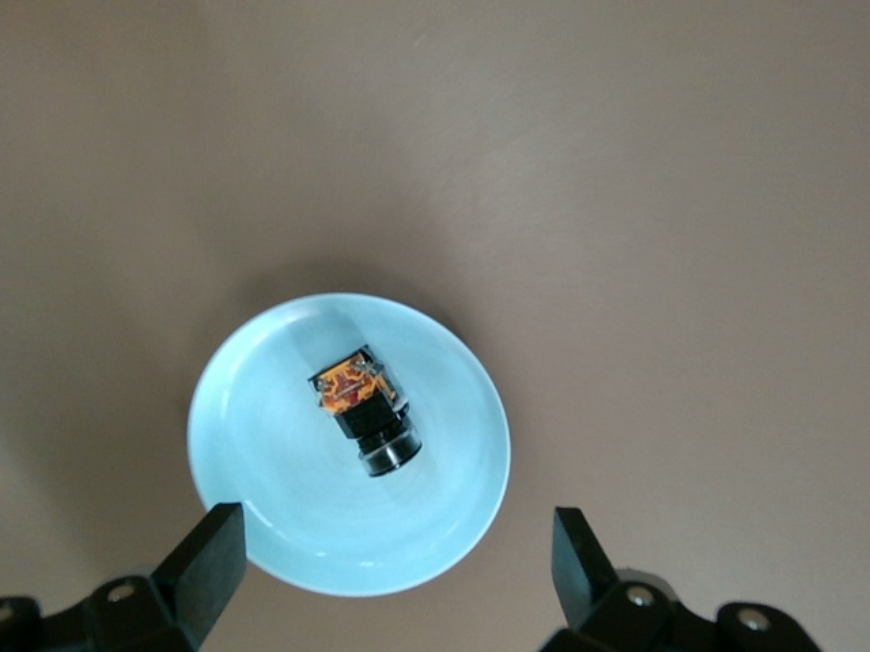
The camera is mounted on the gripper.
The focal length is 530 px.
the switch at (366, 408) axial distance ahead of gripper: 11.2 cm
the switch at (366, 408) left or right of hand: left
